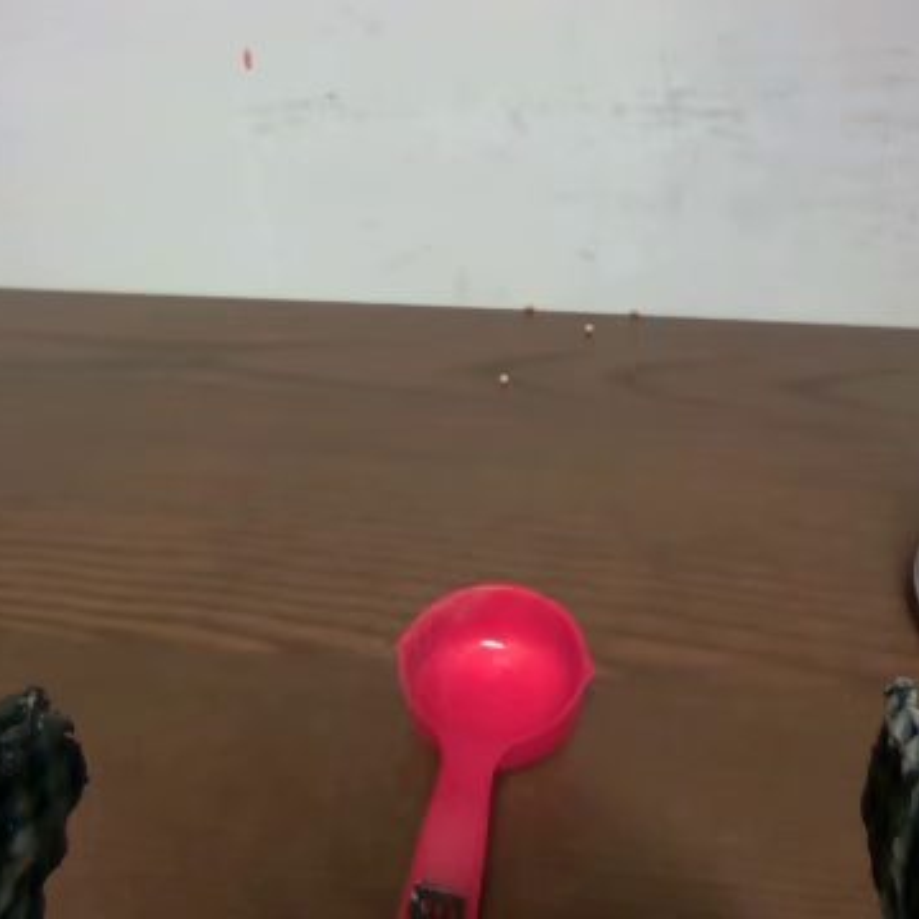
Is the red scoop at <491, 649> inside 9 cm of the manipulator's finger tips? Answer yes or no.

No

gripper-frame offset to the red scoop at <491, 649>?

Right by 0.5 cm / down by 12.3 cm / forward by 17.1 cm

